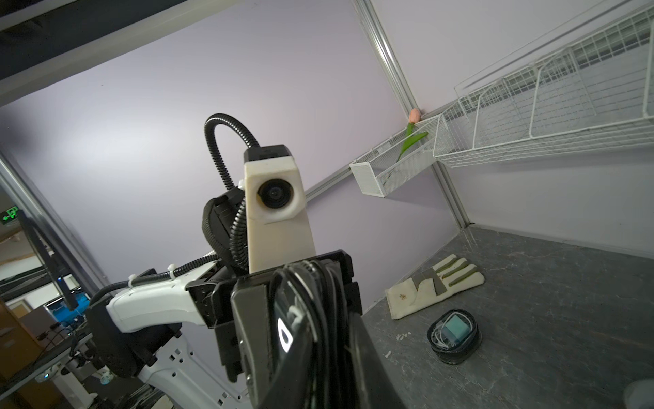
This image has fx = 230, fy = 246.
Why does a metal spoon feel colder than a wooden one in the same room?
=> Metal conducts heat away from your hand faster than wood does.
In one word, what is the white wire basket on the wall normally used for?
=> Storage
what is distance of the spot at pixel (368, 53) to the camera
In inches, please. Digits only.
=> 30.1
I'd like the distance from the camera to the spot at pixel (284, 330). In inches, please. Digits only.
=> 3.8
The point at (432, 287) is it farther from camera than the spot at pixel (568, 158)? (yes/no)
=> Yes
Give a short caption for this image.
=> Robot arm beside a grey work surface
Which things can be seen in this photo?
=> A white and black robot arm, white wire baskets, a tulip-like flower, a cream-coloured slotted piece and a round black container are in view.
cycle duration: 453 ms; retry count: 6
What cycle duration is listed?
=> The listed cycle duration is 453 ms.
the spot at pixel (58, 262) vs the spot at pixel (338, 54), which is further away
=> spot at pixel (338, 54)
